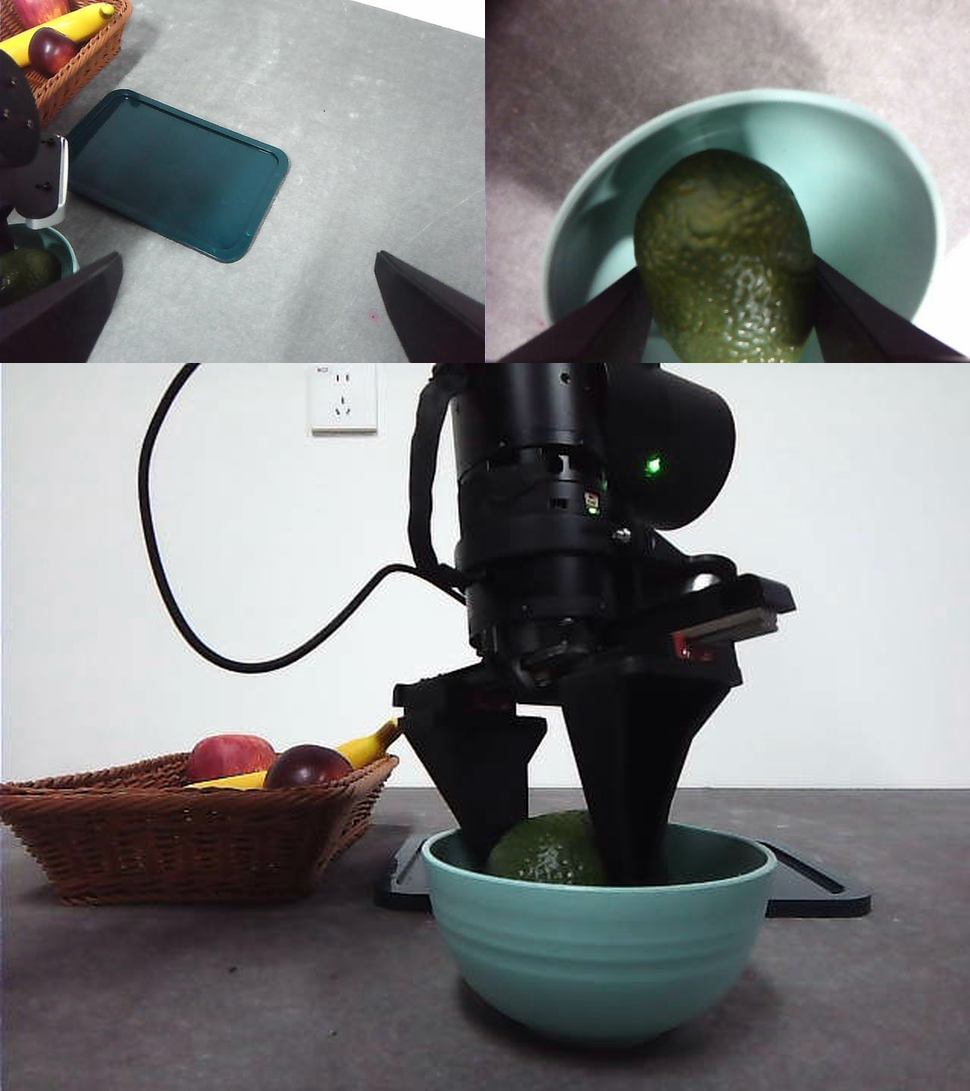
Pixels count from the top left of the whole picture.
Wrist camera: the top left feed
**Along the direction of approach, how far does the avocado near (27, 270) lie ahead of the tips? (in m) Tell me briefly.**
Along the tool axis, the avocado near (27, 270) sits beyond the tool tip by 0.128 m.

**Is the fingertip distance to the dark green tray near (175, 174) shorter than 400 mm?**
Yes.

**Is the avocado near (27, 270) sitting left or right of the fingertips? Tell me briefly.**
Compared with the jaws, the avocado near (27, 270) is off to the left.

